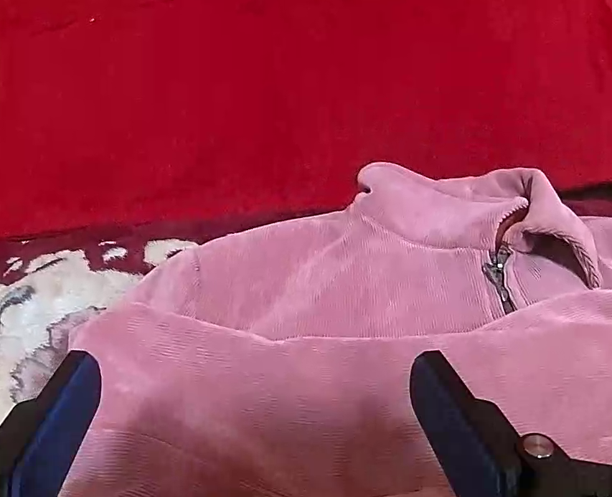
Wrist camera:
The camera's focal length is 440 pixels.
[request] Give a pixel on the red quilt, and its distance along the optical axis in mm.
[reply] 290,29, 398 mm
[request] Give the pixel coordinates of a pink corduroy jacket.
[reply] 326,389
